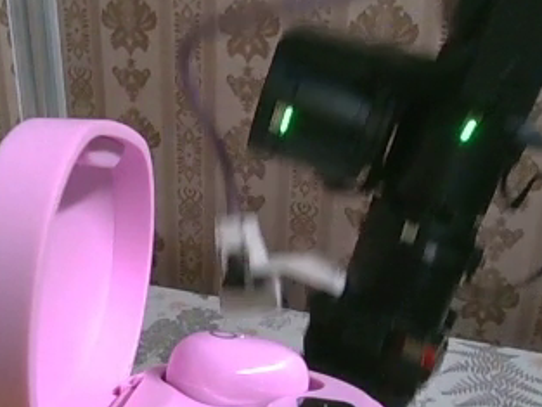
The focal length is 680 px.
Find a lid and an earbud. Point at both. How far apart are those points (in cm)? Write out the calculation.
Lid: pixel (85, 220), depth: about 9.7 cm
Earbud: pixel (220, 368), depth: about 9.1 cm
Offset in the image plane: about 2.8 cm
Depth offset = 9.7 - 9.1 = 0.6 cm
Total distance = sqrt(offset in the image plane^2 + depth offset^2) = sqrt(2.8^2 + 0.6^2) = 2.9 cm
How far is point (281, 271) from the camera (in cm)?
37.0
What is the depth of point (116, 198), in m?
0.103
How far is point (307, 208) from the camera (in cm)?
76.8
